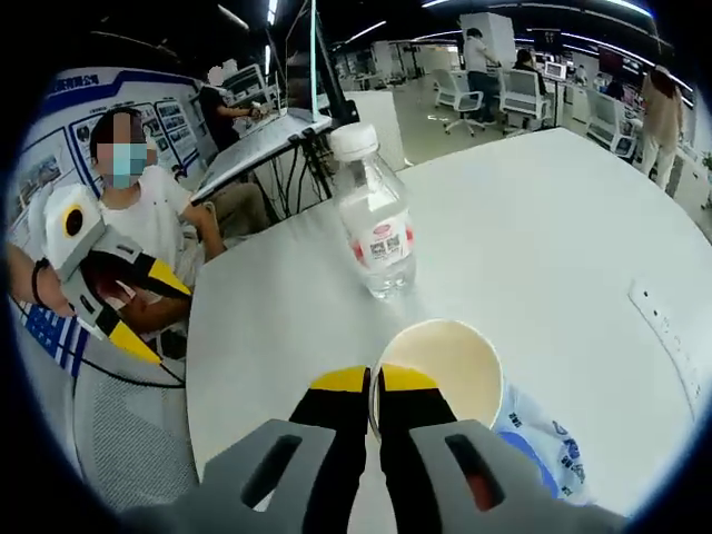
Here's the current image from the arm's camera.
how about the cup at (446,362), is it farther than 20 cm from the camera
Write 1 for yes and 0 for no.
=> 0
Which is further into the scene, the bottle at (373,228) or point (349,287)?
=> Point (349,287)
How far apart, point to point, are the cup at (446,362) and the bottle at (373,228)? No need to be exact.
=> About 10 cm
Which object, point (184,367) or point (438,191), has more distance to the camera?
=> Point (438,191)
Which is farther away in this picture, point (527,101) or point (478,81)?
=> Point (478,81)
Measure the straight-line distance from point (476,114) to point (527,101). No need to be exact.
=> About 74 cm
